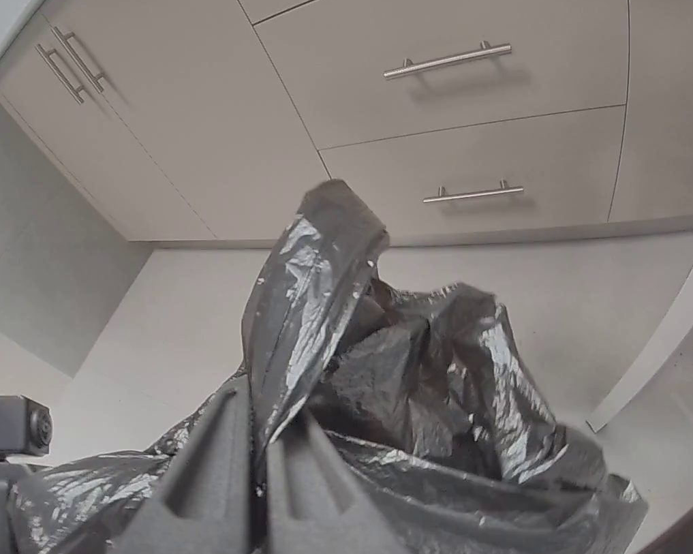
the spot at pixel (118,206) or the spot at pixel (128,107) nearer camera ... spot at pixel (128,107)
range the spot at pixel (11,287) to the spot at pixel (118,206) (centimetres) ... 38.0
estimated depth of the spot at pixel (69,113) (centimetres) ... 55.7
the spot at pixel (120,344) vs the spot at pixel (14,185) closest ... spot at pixel (14,185)
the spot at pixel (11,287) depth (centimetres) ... 66.5
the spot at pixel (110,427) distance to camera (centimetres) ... 73.7
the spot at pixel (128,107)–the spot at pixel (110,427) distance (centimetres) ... 76.3
